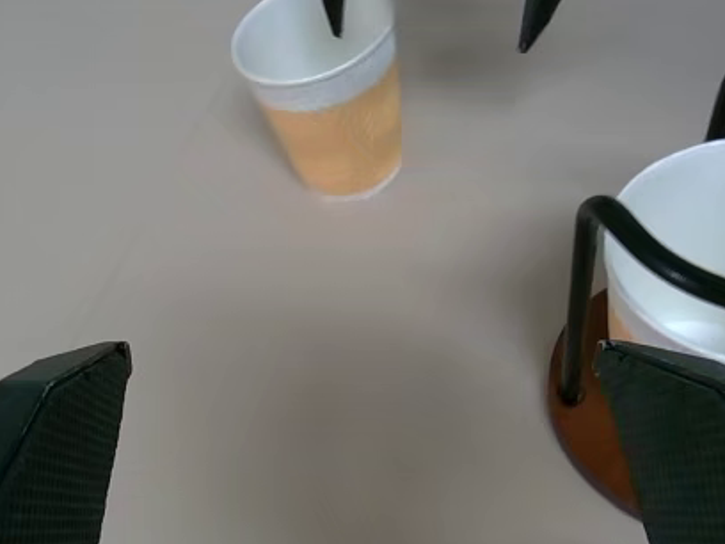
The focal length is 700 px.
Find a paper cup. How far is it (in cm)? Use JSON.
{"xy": [326, 88], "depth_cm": 28.6}
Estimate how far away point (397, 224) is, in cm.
33.8
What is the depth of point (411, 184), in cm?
34.8
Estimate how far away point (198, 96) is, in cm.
42.6
